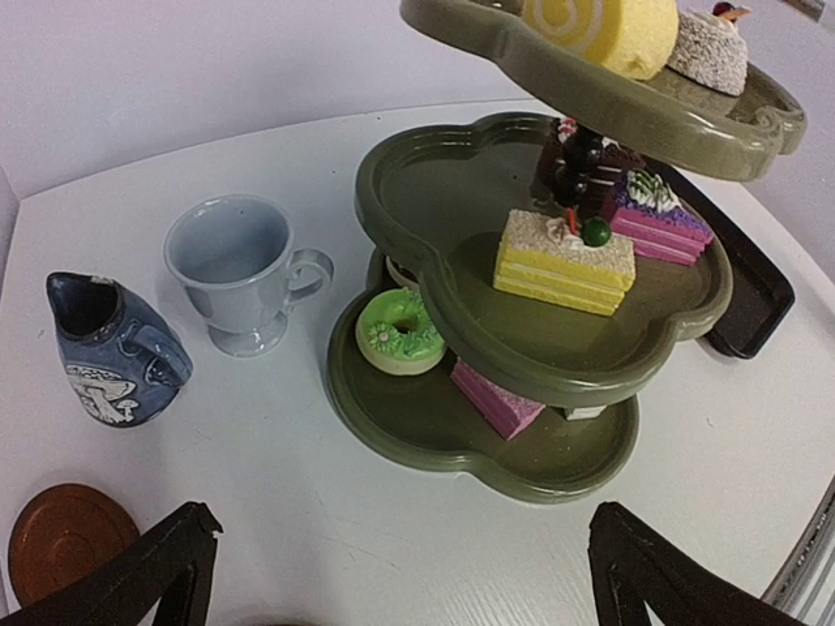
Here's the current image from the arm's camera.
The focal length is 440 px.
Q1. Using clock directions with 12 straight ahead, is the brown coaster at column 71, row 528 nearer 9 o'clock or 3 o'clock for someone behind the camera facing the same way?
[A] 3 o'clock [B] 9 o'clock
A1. [B] 9 o'clock

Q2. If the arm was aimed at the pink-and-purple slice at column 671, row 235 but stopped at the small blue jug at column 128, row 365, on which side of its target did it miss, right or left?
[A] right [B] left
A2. [B] left

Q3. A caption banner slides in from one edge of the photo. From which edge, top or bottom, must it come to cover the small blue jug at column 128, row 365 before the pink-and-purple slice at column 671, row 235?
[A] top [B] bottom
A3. [B] bottom

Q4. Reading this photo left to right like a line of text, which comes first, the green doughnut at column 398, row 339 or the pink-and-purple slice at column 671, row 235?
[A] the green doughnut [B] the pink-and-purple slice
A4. [A] the green doughnut

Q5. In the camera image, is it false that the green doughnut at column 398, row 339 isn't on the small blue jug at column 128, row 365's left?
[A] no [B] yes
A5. [A] no

